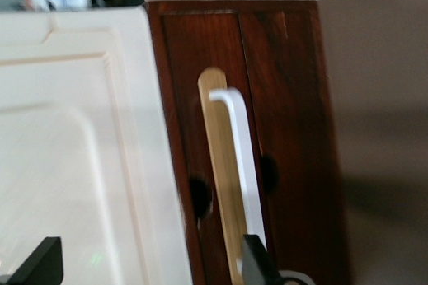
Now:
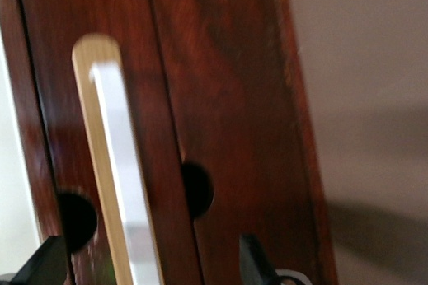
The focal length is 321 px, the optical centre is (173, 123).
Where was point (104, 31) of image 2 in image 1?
[215, 65]
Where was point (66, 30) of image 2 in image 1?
[193, 64]
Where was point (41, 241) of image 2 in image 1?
[181, 209]
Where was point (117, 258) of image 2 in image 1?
[225, 221]
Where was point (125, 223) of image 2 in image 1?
[245, 195]
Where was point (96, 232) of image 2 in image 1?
[211, 204]
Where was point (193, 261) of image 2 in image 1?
[267, 222]
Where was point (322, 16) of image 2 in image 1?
[348, 55]
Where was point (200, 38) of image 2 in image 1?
[271, 68]
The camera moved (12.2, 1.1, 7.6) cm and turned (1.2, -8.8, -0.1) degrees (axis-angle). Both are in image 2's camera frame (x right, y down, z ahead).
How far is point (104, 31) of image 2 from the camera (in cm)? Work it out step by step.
In image 1: (215, 65)
Lens distortion: small
With the camera's turn undone = (215, 65) rotated by (-1.2, 8.8, 0.1) degrees = (266, 70)
Parallax in x = 266 − 104 = 162 px
Pixels from centre = 266 − 173 = 93 px
Depth = (focal length × move right − pixels from centre × move ahead) ÷ parallax = (321 × 12.2 − 93 × 7.6) ÷ 162 = (3916.2 − 706.8) ÷ 162 = 3209.4 ÷ 162 = 19.8 cm
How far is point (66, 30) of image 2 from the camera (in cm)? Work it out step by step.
In image 1: (193, 64)
Lens distortion: small
With the camera's turn undone = (193, 64) rotated by (-1.2, 8.8, 0.1) degrees = (243, 70)
Parallax in x = 243 − 66 = 177 px
Pixels from centre = 243 − 173 = 70 px
Depth = (focal length × move right − pixels from centre × move ahead) ÷ parallax = (321 × 12.2 − 70 × 7.6) ÷ 177 = (3916.2 − 532) ÷ 177 = 3384.2 ÷ 177 = 19.1 cm
